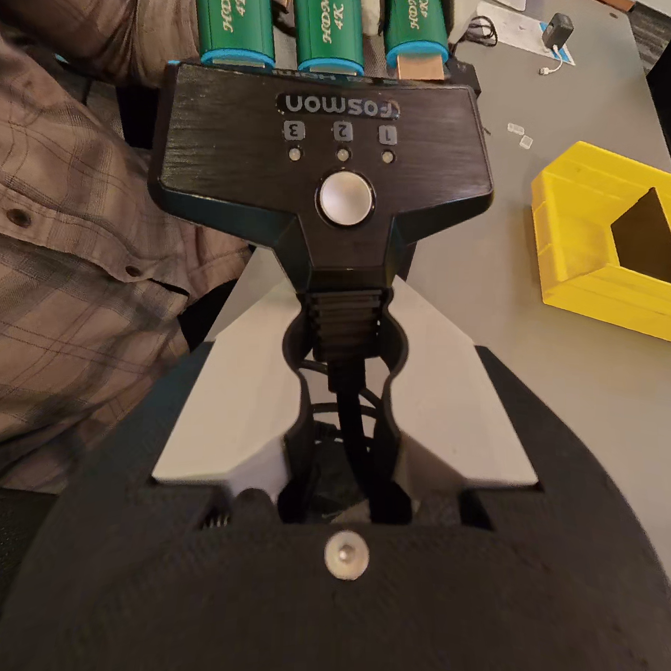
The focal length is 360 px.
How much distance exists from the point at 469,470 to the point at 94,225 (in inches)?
11.96

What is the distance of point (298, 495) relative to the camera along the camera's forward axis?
0.955 feet

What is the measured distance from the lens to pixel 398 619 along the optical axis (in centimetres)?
4.7

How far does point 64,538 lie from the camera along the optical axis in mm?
59

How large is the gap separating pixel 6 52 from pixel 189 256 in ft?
0.666

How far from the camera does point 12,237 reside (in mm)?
227

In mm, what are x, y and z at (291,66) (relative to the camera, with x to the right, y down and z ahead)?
(-21, -131, 165)

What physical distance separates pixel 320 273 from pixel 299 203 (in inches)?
0.76

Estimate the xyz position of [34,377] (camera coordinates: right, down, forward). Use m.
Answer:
(-0.213, 0.028, 0.264)

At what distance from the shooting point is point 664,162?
775 millimetres

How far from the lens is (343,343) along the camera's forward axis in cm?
11.1

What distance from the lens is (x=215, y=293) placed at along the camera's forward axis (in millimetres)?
408

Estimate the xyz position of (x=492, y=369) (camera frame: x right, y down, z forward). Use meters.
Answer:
(0.038, 0.008, 0.086)

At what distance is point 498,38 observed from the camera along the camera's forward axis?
884 mm

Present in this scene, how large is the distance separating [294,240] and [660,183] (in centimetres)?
62.1

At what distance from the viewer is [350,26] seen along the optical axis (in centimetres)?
9.5

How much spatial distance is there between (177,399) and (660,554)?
1.582 feet

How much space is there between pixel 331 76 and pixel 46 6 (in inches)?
14.16
